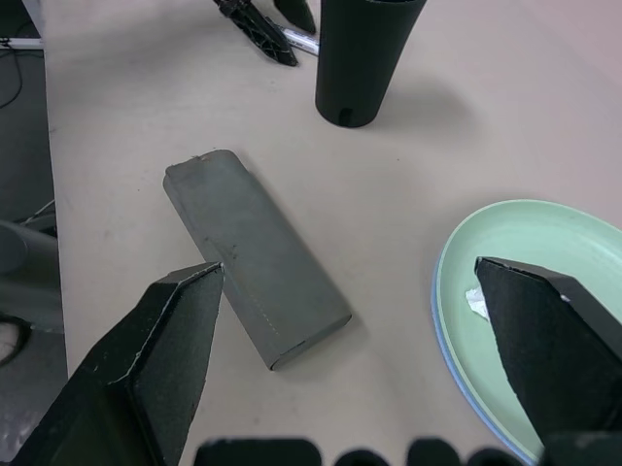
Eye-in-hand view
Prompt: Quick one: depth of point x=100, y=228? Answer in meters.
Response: 0.278 meters.

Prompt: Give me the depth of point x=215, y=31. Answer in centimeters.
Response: 40.7 centimeters.

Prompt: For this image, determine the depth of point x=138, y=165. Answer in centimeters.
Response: 31.2 centimeters.

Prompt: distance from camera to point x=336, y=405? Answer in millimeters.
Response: 228 millimeters.

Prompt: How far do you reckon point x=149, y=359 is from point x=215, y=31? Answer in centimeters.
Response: 42.5 centimeters.

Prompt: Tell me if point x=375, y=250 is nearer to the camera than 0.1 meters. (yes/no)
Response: No.

